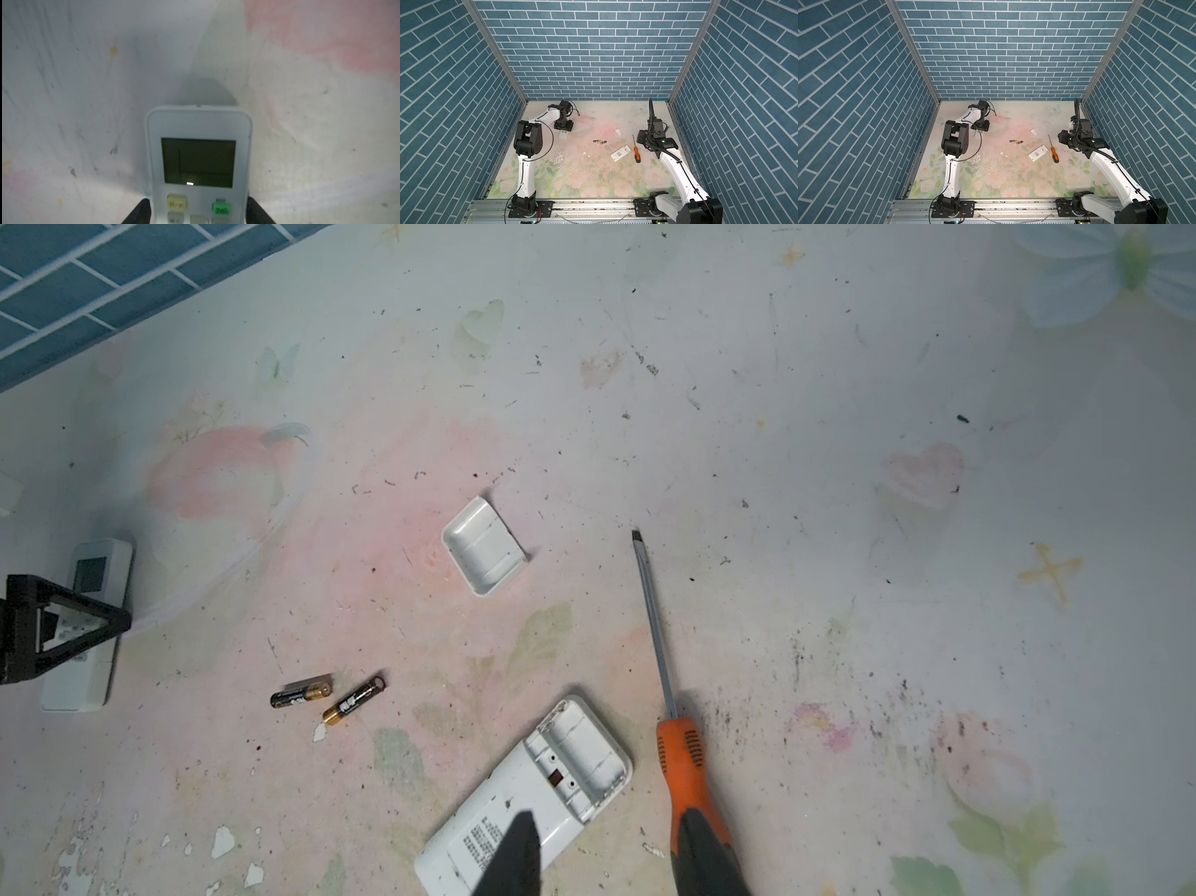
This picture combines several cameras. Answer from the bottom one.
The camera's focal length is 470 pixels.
Along the line the hand is pointing, how far ahead of the fingertips does the orange-handled screwdriver seen at (682, 764) lie in centimeters? Answer in JSON.
Answer:
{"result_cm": 10.1}
lateral offset of the orange-handled screwdriver seen at (682, 764) from the gripper fingers in centimeters? Answer in JSON. Use signs: + is right.
Answer:
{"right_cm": 4.1}
Would you say the small white battery cover seen at (484, 545) is less than 50 cm from the gripper's fingertips? Answer in JSON.
Answer:
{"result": true}
